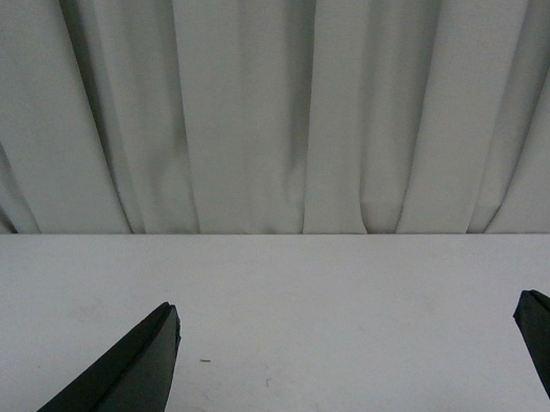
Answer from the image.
| depth to the bare white desk at (306, 302) | 0.473 metres. |
| the bare white desk at (306, 302) → the surface at (69, 397) length | 0.412 metres. |
| depth order the surface at (69, 397) vs the surface at (376, 288) - farther | The surface at (376, 288). |
